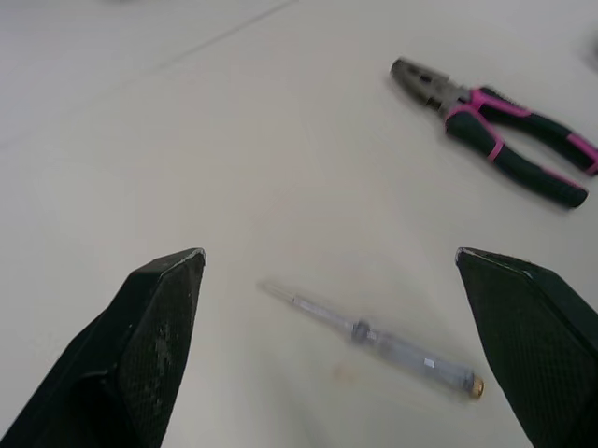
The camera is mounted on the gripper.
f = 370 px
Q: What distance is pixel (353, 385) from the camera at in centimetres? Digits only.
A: 19.1
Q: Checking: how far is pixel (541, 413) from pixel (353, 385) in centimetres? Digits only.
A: 13.4
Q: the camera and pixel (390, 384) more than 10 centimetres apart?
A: yes
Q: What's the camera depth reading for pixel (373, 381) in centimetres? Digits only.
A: 19.1
